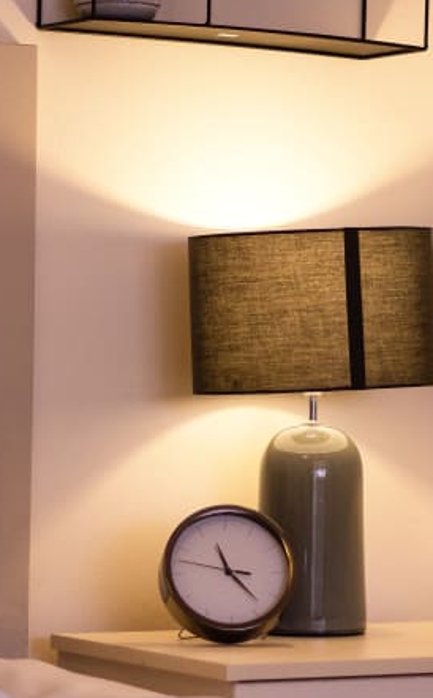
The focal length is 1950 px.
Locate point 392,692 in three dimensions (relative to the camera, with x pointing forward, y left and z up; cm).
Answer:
(271, -24, -47)

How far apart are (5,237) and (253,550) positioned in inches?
23.7

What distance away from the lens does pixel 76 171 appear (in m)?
3.06

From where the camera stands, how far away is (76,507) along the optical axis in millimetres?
3061

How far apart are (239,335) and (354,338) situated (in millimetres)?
175

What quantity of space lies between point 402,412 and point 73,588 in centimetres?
67

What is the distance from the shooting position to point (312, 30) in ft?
10.7

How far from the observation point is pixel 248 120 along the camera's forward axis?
3210 mm

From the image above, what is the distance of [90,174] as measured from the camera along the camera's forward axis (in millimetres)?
3069

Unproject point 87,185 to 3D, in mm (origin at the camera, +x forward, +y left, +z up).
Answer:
(3068, 203, 258)

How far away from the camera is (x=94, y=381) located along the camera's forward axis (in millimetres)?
3061

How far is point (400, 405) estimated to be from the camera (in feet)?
11.0

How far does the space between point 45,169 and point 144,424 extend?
43 centimetres

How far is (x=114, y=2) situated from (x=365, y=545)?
103cm

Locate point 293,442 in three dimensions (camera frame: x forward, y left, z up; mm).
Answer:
(2989, -117, -143)

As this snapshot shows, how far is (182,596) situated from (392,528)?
0.62 metres

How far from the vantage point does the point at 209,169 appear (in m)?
3.17

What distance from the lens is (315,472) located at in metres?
2.95
